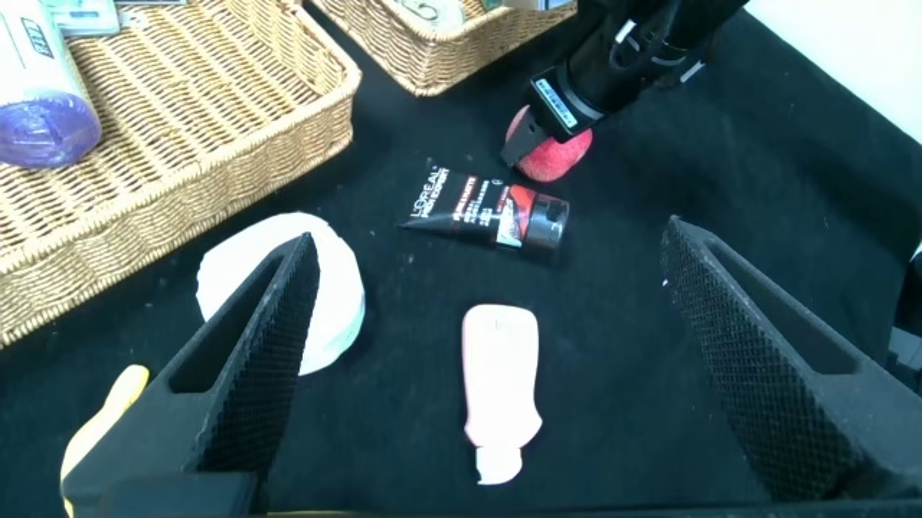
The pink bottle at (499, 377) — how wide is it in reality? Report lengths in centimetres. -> It's about 4.7 centimetres across.
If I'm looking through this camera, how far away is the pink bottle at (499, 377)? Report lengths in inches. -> Depth: 12.1 inches.
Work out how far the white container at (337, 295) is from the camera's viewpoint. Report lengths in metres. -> 0.298 metres, roughly.
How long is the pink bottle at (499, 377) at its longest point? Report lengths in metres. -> 0.113 metres.
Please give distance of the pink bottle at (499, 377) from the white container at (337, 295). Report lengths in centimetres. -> Roughly 11.8 centimetres in a straight line.
